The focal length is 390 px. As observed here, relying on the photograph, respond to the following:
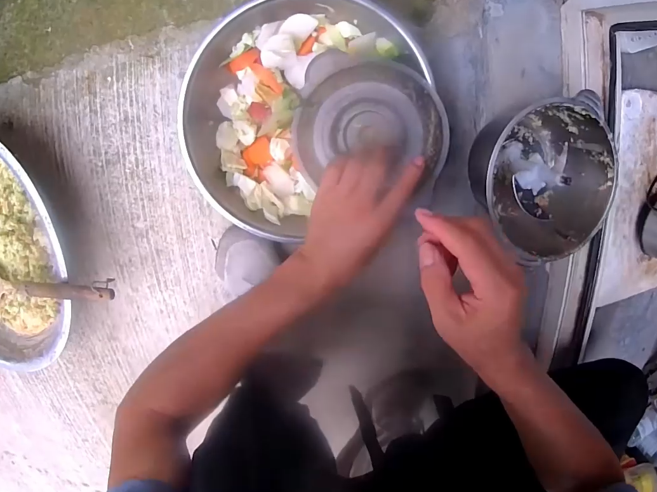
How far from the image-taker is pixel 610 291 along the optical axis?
49.1cm

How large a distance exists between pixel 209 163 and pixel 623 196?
546 millimetres

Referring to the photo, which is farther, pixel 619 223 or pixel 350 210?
pixel 619 223

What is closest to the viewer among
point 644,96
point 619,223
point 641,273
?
point 644,96

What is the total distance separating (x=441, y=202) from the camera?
0.483 m

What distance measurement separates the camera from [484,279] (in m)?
0.247

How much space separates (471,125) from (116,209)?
0.495 m

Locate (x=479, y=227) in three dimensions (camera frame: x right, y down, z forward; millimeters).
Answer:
(105, -12, 259)

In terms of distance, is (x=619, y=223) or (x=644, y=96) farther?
(x=619, y=223)

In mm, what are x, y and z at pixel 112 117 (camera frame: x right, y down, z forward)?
(-298, -165, 452)

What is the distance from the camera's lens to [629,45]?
1.085ft

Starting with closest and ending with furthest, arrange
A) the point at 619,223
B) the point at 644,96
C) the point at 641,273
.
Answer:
the point at 644,96 → the point at 619,223 → the point at 641,273

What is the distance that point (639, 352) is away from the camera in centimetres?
60.1

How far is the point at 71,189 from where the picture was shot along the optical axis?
1.570 ft

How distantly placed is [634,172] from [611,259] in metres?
0.135

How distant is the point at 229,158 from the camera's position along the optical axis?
0.463m

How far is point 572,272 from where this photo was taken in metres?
0.472

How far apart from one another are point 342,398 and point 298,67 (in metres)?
0.513

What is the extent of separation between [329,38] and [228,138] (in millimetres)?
171

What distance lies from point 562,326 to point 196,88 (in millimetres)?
589

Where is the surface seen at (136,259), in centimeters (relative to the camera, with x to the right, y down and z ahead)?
(-28.9, 2.3, 53.5)

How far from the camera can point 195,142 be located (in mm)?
412

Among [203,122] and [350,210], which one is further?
[203,122]
